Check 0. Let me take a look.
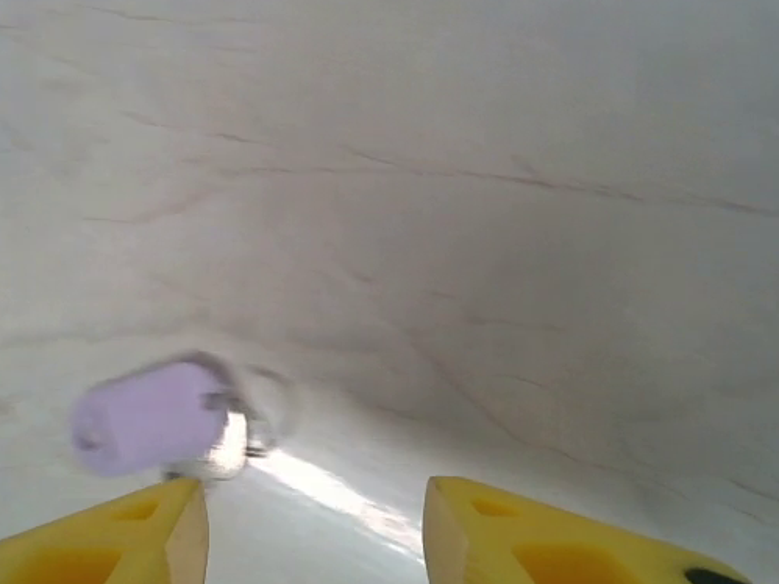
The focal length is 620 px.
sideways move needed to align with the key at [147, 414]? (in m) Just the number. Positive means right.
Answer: -0.040
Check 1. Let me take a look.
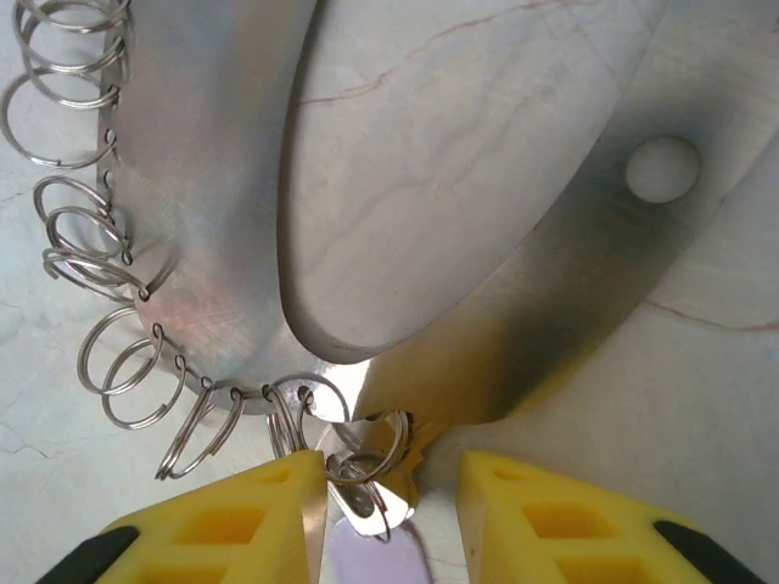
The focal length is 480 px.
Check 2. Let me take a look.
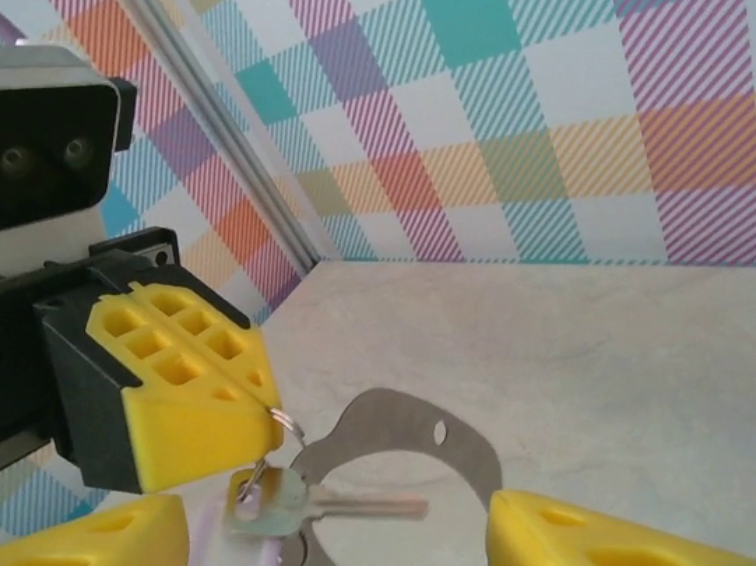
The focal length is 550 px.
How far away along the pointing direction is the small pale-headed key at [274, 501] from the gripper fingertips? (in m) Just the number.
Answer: 0.041
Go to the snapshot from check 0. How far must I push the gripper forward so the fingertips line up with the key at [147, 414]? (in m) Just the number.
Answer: 0.053
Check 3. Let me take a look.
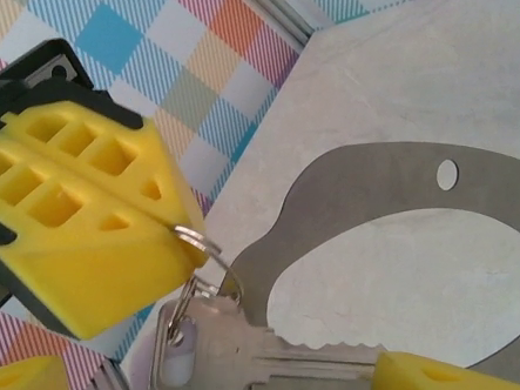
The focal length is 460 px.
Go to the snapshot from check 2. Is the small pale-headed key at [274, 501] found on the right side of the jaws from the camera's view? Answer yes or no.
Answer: no
